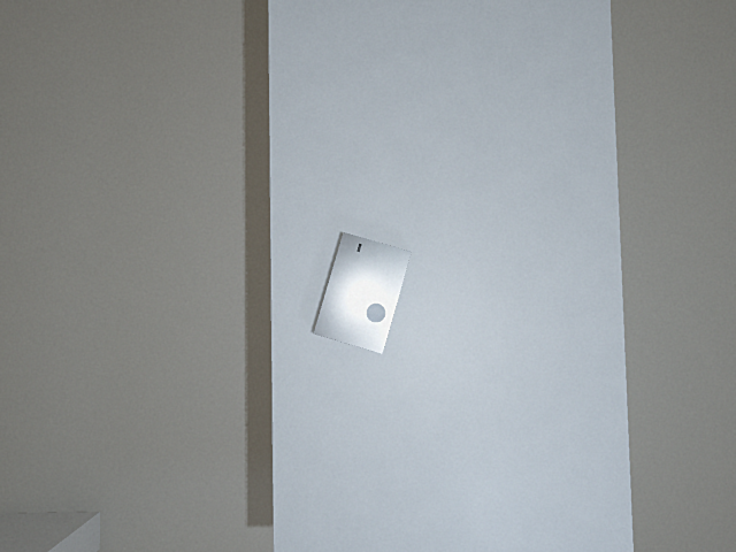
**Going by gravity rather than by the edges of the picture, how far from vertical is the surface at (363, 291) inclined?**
90 degrees

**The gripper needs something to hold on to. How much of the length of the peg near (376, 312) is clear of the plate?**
0.026m

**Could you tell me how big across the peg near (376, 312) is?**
0.040m

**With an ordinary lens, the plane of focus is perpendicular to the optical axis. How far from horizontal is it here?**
3 degrees

